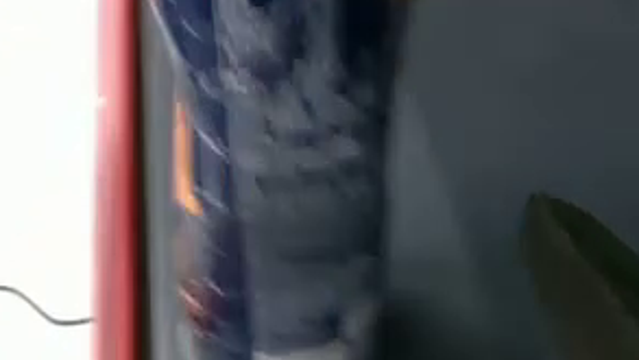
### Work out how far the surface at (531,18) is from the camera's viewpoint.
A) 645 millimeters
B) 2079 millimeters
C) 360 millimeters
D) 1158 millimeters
C)

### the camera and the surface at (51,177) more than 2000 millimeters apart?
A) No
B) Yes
A)

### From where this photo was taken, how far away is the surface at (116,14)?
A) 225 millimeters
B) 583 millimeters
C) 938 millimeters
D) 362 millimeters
D)

